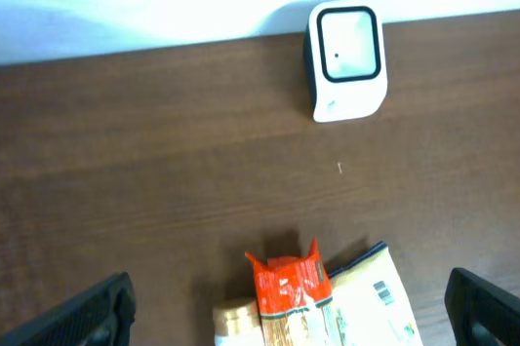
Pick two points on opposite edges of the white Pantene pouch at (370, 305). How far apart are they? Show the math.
Actual span ≈ 8.2 cm
Edges: (335, 317), (406, 294)
Apparent span = √((406 - 335)² + (317 - 294)²) = 75 px
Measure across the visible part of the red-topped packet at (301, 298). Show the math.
Actual span ≈ 7.9 cm
Edges: (259, 308), (331, 292)
Apparent span = √((331 - 259)² + (308 - 292)²) = 74 px
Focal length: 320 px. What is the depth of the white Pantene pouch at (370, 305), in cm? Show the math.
Depth = focal length · actual span / apparent span = 320 · 8.2 / 75 = 35.0 cm
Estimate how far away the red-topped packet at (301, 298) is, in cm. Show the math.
Depth = focal length · actual span / apparent span = 320 · 7.9 / 74 = 34.2 cm
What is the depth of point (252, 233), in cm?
38.3
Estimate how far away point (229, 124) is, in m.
0.411
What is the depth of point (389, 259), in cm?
36.5
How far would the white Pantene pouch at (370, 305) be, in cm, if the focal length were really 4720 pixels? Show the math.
Depth = focal length · actual span / apparent span = 4720 · 8.2 / 75 = 516.1 cm
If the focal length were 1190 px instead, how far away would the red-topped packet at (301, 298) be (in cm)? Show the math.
Depth = focal length · actual span / apparent span = 1190 · 7.9 / 74 = 127.0 cm
